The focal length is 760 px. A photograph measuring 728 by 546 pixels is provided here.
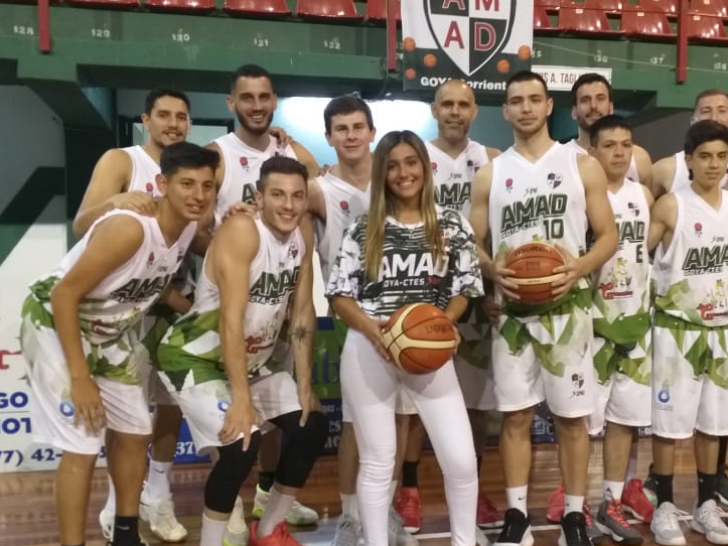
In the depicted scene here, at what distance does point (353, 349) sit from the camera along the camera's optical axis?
2555 millimetres

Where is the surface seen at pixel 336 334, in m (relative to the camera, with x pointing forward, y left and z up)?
(4.97, 0.17, -0.41)

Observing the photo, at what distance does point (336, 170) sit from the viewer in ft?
10.6

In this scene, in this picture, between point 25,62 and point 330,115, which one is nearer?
point 330,115

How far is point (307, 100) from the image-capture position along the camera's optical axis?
7.84m

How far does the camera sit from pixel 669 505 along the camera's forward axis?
3213 millimetres

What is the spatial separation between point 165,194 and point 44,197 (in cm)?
536

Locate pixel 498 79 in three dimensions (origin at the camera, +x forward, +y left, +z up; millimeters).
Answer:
(5636, -1012, 1443)

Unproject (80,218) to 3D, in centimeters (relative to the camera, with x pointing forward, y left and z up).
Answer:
(298, 107, 21)

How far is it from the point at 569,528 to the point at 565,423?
45cm

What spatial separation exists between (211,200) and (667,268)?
1.90 metres

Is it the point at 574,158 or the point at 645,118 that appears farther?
the point at 645,118

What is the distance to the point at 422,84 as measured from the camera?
5.58 m

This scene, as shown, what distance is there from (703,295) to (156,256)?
2175 millimetres

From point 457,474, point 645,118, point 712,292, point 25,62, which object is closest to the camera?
point 457,474

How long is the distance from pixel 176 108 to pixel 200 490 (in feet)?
6.87

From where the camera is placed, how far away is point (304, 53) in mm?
5953

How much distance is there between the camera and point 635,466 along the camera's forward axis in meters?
3.71

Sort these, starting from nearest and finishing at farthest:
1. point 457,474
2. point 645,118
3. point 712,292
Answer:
point 457,474
point 712,292
point 645,118

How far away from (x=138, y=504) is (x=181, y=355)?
67cm

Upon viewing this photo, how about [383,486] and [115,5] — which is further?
[115,5]

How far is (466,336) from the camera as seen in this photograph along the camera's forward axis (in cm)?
338

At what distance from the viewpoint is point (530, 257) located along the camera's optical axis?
277cm
